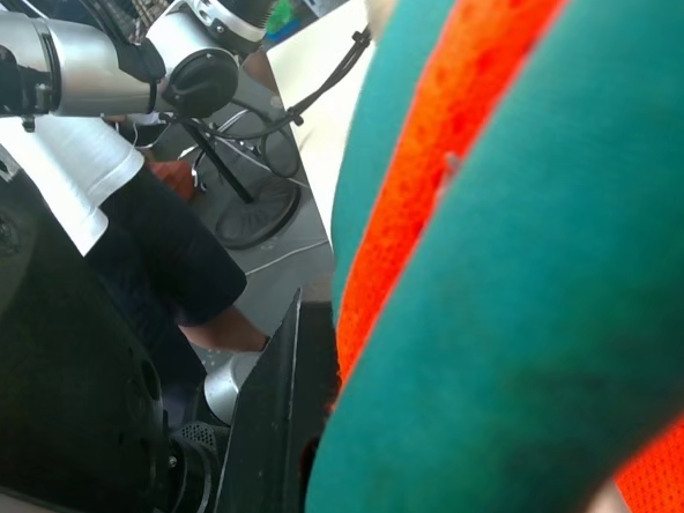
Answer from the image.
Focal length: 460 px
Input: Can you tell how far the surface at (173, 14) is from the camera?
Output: ~0.325 m
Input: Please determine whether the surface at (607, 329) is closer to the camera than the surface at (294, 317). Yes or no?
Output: yes
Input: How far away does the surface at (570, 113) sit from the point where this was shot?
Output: ~0.048 m
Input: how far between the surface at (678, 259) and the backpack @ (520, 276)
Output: ~0.015 m
